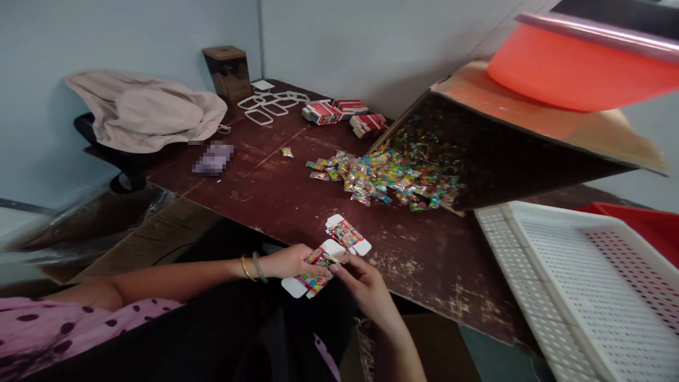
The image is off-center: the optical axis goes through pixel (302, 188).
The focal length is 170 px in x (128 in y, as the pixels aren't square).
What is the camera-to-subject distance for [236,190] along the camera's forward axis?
0.471 metres

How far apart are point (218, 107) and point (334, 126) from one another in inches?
17.65

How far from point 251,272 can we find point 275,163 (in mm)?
405

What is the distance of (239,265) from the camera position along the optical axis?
0.269m

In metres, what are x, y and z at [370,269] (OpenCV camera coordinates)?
(0.110, 0.176, 0.269)

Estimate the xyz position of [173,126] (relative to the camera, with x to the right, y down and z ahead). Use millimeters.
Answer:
(-363, -228, 461)

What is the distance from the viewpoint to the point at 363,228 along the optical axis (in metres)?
0.458

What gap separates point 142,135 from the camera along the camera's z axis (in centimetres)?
47.2

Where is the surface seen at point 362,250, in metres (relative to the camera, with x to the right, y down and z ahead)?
(0.151, 0.210, 0.417)

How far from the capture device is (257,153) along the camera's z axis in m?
0.561

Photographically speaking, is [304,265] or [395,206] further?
[395,206]

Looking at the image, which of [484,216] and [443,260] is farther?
[484,216]

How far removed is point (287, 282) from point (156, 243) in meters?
0.638

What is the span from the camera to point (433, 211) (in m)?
0.531

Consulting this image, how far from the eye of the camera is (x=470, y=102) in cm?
32.5

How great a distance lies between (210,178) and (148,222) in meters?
0.335

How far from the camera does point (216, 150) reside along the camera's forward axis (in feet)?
1.719

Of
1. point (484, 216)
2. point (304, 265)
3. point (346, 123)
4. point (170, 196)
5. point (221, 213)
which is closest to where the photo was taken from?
point (304, 265)

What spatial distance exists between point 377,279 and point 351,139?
0.639 m

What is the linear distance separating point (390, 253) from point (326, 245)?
9.37 inches

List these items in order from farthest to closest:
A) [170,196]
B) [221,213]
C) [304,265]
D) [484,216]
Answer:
1. [170,196]
2. [484,216]
3. [221,213]
4. [304,265]

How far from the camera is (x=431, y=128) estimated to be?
0.603 metres

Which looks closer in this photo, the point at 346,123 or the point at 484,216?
the point at 484,216
